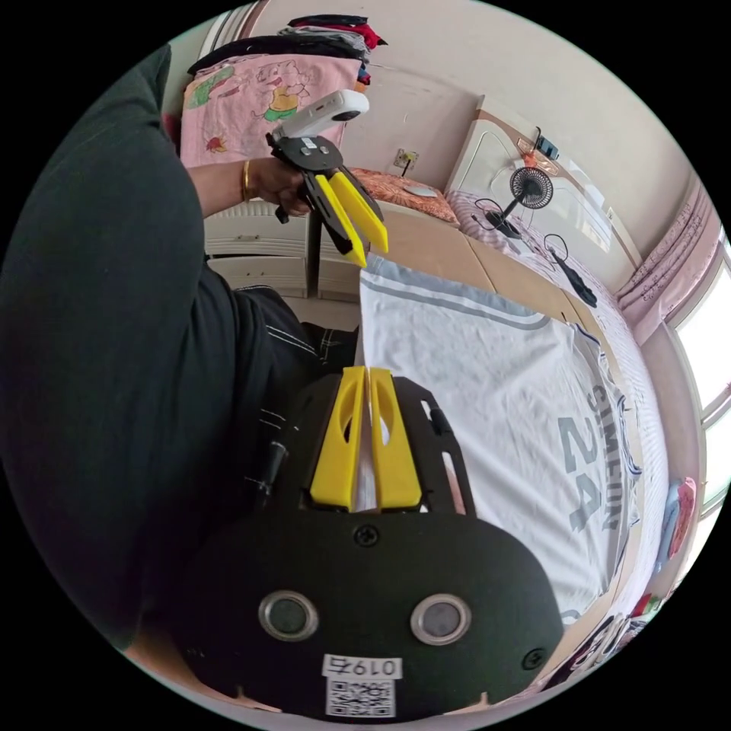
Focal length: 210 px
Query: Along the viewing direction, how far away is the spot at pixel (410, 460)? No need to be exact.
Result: 7 centimeters
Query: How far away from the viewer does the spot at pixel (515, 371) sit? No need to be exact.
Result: 26 centimeters
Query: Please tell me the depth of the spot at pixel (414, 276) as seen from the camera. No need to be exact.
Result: 30 centimeters
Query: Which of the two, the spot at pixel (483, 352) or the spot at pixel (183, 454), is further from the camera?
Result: The spot at pixel (483, 352)
